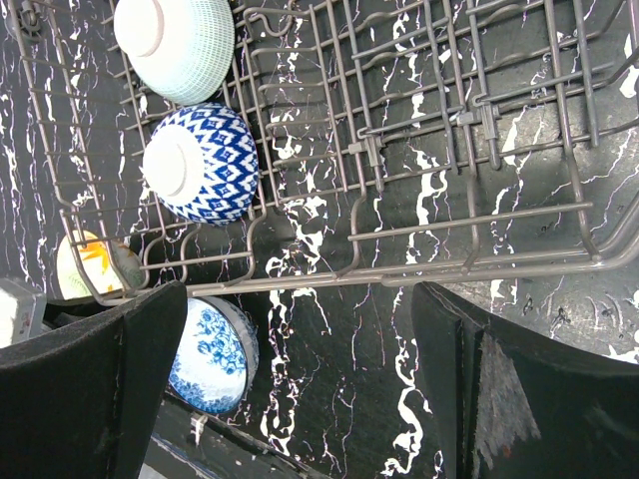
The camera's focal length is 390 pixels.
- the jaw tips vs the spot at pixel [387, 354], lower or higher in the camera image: higher
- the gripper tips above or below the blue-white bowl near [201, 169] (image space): below
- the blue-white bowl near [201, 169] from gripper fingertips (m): 0.21
